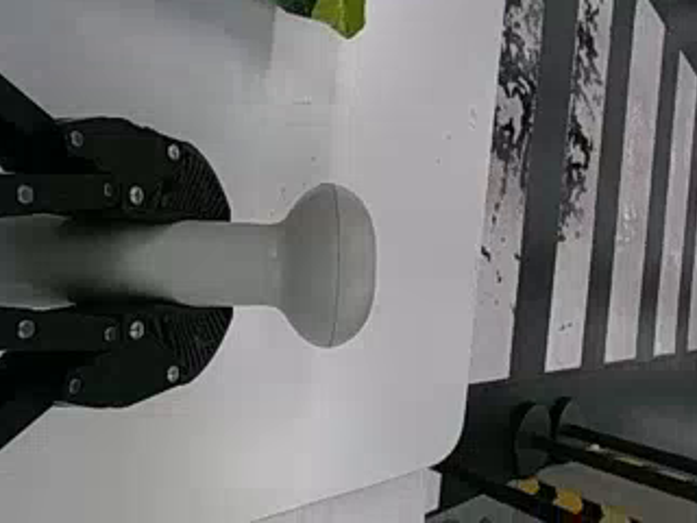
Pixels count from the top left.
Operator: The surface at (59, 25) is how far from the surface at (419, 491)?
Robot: 0.4 m
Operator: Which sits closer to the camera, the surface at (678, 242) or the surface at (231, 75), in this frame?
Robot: The surface at (231, 75)
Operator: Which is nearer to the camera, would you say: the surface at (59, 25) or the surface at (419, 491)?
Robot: The surface at (59, 25)
